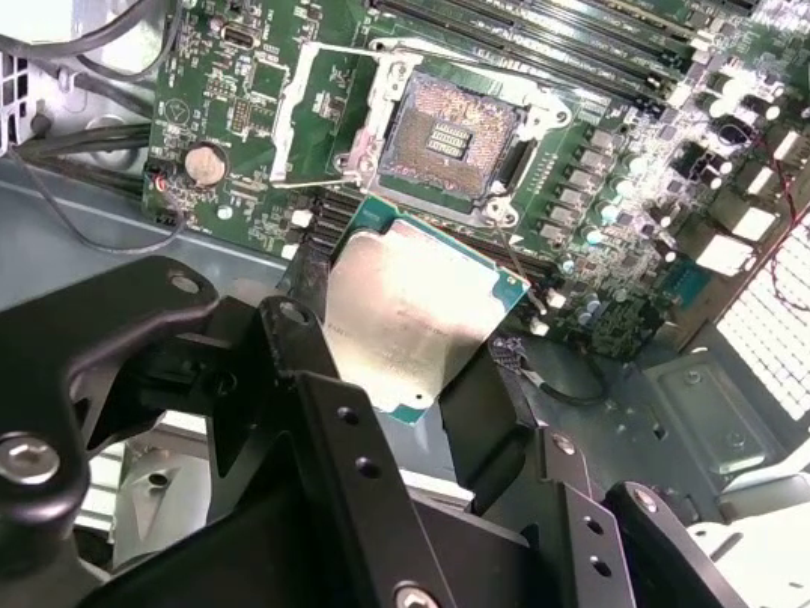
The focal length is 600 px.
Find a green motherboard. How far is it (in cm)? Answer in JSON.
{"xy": [557, 131], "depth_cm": 29.1}
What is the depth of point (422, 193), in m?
0.311
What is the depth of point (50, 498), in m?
0.061
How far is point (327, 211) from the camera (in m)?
0.316
